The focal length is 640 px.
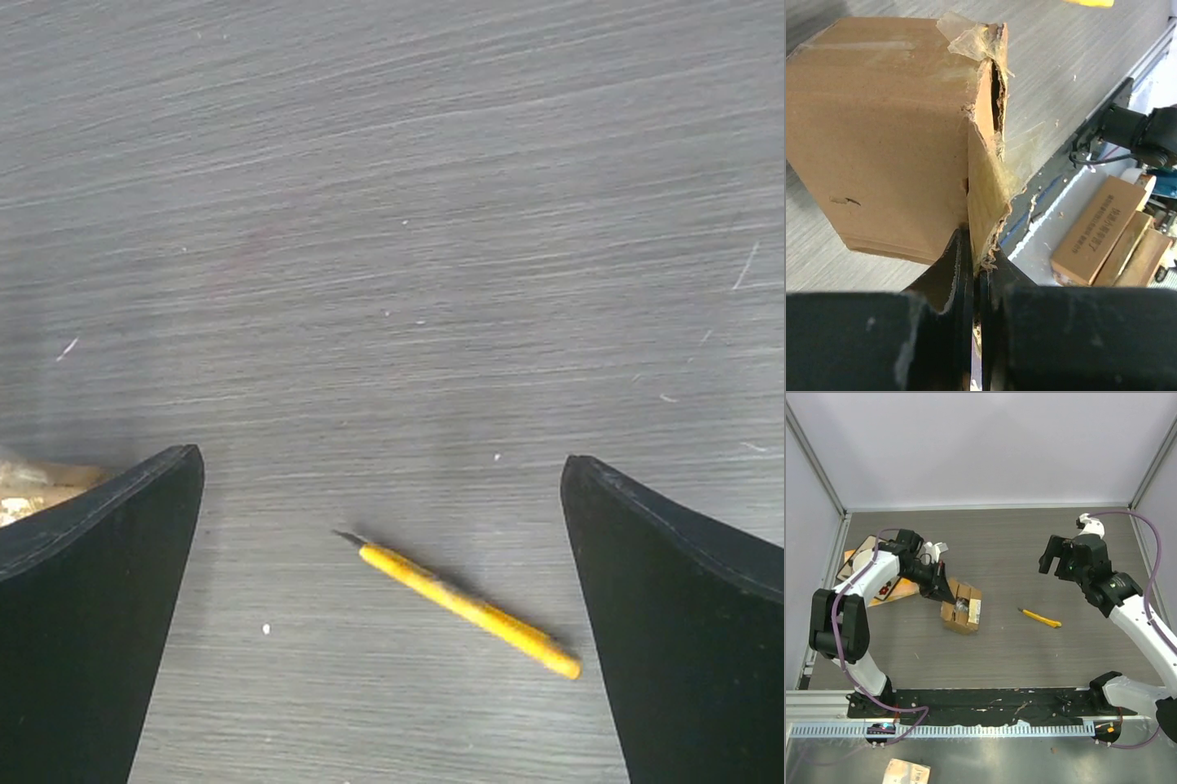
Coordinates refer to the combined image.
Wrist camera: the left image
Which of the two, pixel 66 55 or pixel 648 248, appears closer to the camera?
pixel 648 248

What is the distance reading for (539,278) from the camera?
36.6 centimetres

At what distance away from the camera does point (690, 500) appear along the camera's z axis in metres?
0.331

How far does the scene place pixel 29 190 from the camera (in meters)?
0.476

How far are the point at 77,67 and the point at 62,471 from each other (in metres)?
0.307

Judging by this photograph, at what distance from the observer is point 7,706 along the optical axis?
7.5 centimetres

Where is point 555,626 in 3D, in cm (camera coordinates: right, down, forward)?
(8.8, 12.5, 34.0)

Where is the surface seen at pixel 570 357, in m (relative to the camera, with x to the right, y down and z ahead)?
(0.099, -0.020, 0.356)

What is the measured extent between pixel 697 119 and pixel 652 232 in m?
0.068

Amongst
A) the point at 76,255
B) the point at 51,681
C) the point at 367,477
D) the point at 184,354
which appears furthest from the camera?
the point at 76,255

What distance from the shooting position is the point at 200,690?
1.280 feet

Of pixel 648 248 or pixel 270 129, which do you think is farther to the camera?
pixel 270 129

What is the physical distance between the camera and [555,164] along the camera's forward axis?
0.371 m

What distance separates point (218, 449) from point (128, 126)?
0.248 metres

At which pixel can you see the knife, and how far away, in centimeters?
(470,609), 35.1 centimeters

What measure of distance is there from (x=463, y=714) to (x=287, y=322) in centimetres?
25.0

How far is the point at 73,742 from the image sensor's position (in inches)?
3.57

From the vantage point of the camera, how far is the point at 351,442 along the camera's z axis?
38.4 cm
